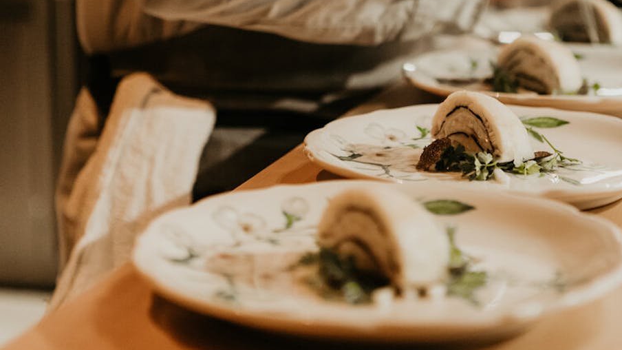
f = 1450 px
Is it the beige cloth or the rolled pastry located at 387,237 that's closer to the camera?
A: the rolled pastry B: the beige cloth
Answer: A
For the log: distance between the beige cloth located at 123,174 and the rolled pastry located at 387,237?
A: 55.8 inches B: 25.7 inches
Answer: B
